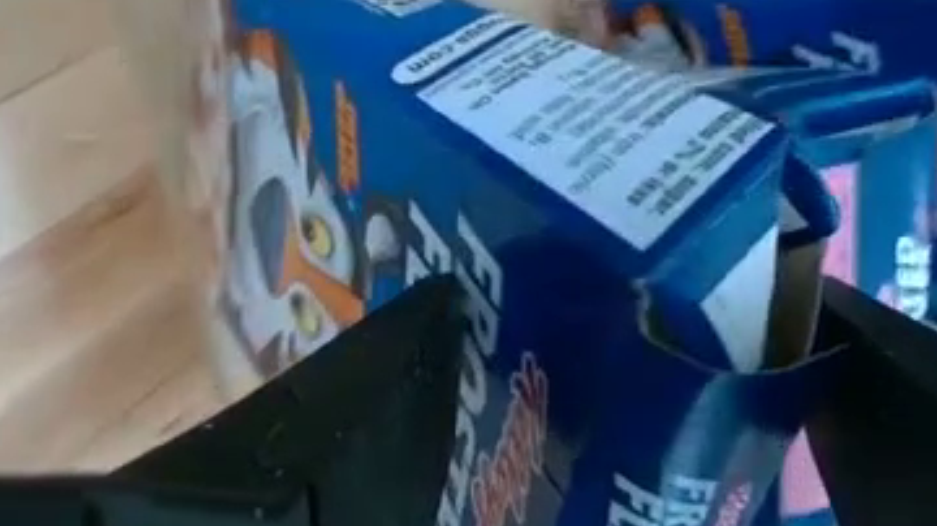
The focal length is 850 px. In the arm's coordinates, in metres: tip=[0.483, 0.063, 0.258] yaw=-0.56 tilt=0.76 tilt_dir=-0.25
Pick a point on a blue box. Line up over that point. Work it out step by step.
Blue box: pixel (485, 193)
Going straight down, the gripper lands at: (80, 138)
Error right in the image: about -0.019 m, ignoring height (the point only appears right of the landing spot because of the viewpoint)
Error up in the image: about 0.017 m, ignoring height (the point only appears below the landing spot because of the viewpoint)
Image right, in the arm's axes = (cos(yaw), sin(yaw)) = (cos(-0.56), sin(-0.56)) = (0.847, -0.531)
Image up, in the arm's axes = (-sin(yaw), cos(yaw)) = (0.531, 0.847)
Move = error right * image right + error up * image up = -0.019 * (0.847, -0.531) + 0.017 * (0.531, 0.847) = (-0.007, 0.024) m
Goal = tip + move = (0.483, 0.063) + (-0.007, 0.024) = (0.476, 0.087) m
Distance to move = sqrt((-0.007)^2 + 0.024^2) = 0.025 m
Lined up before moving (within 0.02 m)? 0.025 >= 0.02, so no
